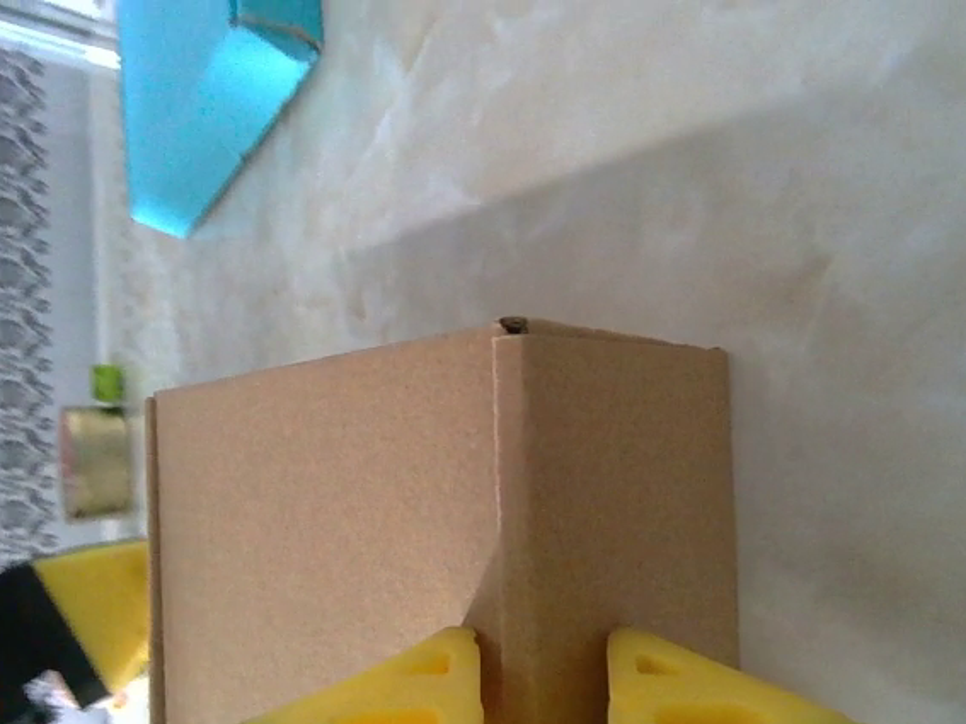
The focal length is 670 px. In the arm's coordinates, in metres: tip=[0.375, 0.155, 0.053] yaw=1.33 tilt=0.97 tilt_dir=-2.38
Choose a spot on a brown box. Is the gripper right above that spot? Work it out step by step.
Brown box: pixel (518, 477)
Going straight down, the gripper lands at: (705, 618)
Gap right in the image ≈ 0.008 m (measured parallel to the ground, though from here the point appears left of the landing spot)
Gap up in the image ≈ 0.028 m
Image right, in the arm's axes = (cos(yaw), sin(yaw)) = (cos(1.33), sin(1.33)) = (0.238, 0.971)
Image up, in the arm's axes = (-sin(yaw), cos(yaw)) = (-0.971, 0.238)
Move = gap right × image right + gap up × image up = 0.008 × (0.238, 0.971) + 0.028 × (-0.971, 0.238) = (-0.025, 0.014) m
Goal = tip + move = (0.375, 0.155) + (-0.025, 0.014) = (0.350, 0.169) m
Distance to move = √((-0.025)² + 0.014²) = 0.029 m
Lined up (within 0.02 m)? 0.029 ≥ 0.02, so no
